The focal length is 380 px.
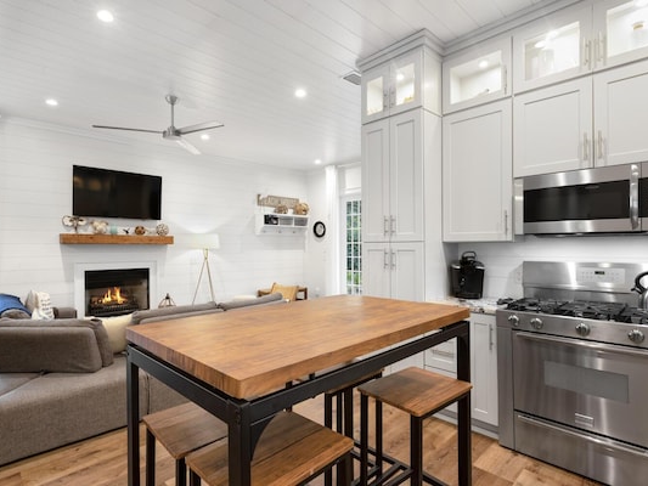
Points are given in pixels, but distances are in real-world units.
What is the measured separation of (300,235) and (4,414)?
582 cm

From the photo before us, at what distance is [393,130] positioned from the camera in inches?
120

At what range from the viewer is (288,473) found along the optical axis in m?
1.01

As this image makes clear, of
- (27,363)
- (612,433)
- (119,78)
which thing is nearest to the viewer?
(612,433)

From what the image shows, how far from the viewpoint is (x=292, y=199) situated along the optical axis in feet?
24.6

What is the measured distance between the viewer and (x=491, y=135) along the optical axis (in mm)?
2843

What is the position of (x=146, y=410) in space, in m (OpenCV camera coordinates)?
(-1.33, 1.25, 2.74)

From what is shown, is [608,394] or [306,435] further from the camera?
[608,394]

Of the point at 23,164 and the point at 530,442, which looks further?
the point at 23,164

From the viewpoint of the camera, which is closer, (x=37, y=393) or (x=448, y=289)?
(x=37, y=393)

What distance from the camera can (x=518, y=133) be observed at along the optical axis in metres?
2.73

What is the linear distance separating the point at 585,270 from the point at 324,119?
10.4 ft

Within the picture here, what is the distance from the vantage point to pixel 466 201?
117 inches

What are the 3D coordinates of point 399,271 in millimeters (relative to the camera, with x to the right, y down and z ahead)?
(592, 227, 3024)

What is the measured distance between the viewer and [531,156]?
8.79 feet

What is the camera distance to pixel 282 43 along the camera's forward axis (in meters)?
2.87

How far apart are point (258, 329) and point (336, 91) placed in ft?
10.4

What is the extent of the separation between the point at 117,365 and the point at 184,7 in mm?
2613

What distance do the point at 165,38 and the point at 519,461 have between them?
12.3ft

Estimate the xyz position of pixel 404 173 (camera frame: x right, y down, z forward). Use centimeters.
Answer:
(62, -55, 299)

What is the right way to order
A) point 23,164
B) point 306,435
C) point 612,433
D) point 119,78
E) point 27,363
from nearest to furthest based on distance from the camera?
point 306,435 → point 612,433 → point 27,363 → point 119,78 → point 23,164

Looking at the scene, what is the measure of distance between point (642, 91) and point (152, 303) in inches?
226

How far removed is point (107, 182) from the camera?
5.11m
